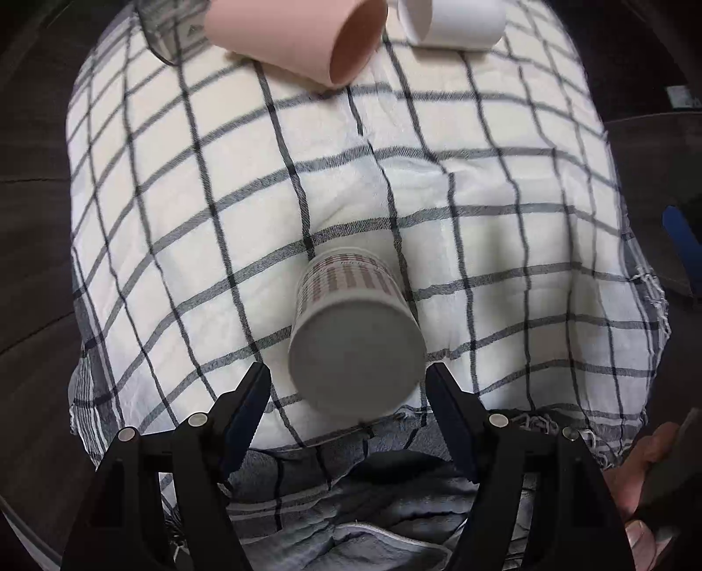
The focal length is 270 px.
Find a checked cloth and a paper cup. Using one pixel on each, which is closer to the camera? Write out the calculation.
Checked cloth: pixel (215, 171), depth: about 15.5 cm
Paper cup: pixel (356, 353), depth: about 9.5 cm
Compare the depths: 9.5 < 15.5
Closer: paper cup
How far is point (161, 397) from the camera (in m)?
0.196
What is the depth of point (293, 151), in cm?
15.6
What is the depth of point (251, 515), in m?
0.183
